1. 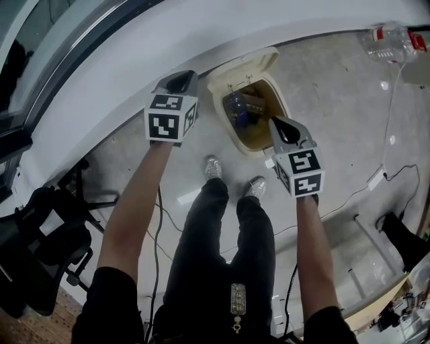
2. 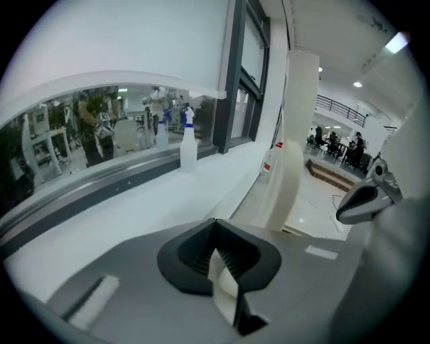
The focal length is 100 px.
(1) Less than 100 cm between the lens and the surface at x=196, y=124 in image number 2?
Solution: Yes.
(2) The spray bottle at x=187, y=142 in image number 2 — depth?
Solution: 43.3 cm.
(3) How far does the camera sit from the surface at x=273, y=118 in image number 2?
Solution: 119.6 cm.
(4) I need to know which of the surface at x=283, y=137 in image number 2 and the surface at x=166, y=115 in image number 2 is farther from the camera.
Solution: The surface at x=283, y=137 in image number 2.
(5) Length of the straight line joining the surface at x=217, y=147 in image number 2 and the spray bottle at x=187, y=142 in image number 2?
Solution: 35.6 cm.
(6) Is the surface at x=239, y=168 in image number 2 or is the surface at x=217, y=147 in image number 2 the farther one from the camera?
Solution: The surface at x=217, y=147 in image number 2.
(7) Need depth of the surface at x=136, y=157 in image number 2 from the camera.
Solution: 43.8 cm.
